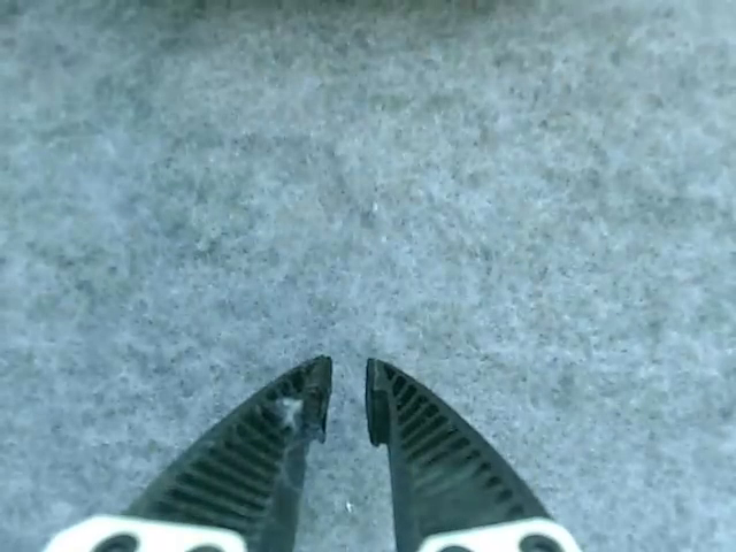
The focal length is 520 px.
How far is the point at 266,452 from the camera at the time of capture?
0.309ft

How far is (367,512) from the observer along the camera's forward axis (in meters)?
0.133

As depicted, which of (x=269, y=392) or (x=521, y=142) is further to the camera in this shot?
(x=521, y=142)

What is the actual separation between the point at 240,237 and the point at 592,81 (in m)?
0.112

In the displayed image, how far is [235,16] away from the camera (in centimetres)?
15.8

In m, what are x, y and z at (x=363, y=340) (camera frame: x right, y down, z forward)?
(-0.005, 0.017, 0.140)

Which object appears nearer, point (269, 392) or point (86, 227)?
point (269, 392)

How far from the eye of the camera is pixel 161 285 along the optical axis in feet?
0.470

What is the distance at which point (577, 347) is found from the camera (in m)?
0.140

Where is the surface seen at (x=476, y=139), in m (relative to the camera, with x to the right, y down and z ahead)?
(0.028, -0.040, 0.150)

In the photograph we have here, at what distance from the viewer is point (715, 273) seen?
0.143 metres

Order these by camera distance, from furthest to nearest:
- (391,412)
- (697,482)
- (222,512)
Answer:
(697,482) → (391,412) → (222,512)

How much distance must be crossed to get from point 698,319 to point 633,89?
0.069 m

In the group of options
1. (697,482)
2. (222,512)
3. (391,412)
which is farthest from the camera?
(697,482)

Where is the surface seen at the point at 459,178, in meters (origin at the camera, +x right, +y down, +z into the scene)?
(0.023, -0.028, 0.148)

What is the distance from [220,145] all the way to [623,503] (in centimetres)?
14.6

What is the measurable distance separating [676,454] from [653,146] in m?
0.085

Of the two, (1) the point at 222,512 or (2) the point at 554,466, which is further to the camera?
(2) the point at 554,466

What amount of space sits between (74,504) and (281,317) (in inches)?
2.76

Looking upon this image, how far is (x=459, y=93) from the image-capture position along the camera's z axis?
0.153m

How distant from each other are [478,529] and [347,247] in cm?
8.5

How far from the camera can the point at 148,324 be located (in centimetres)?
14.1

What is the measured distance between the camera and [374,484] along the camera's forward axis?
5.30 inches
